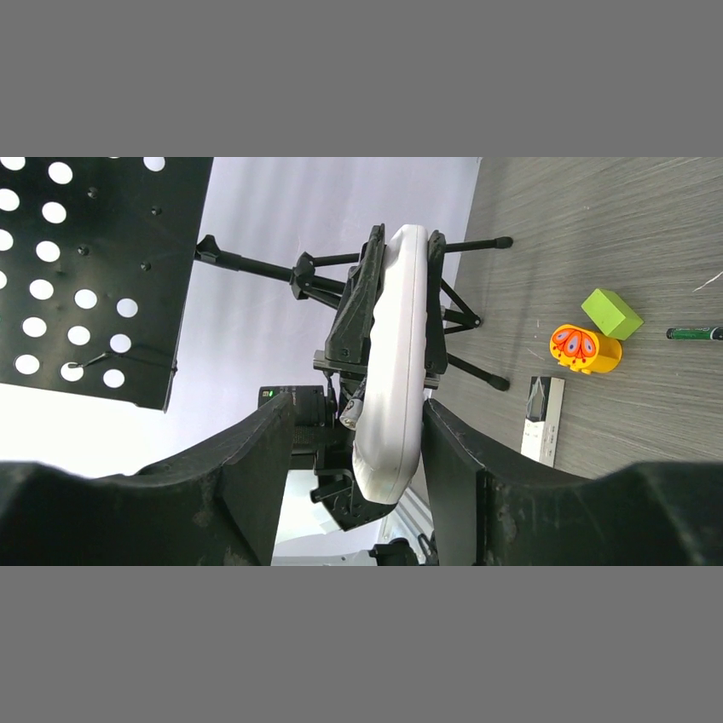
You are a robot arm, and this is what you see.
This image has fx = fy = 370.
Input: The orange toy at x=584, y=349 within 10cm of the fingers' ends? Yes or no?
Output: no
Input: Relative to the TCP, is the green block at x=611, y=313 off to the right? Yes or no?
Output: yes
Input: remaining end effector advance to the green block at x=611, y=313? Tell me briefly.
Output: 18.0cm along the approach axis.
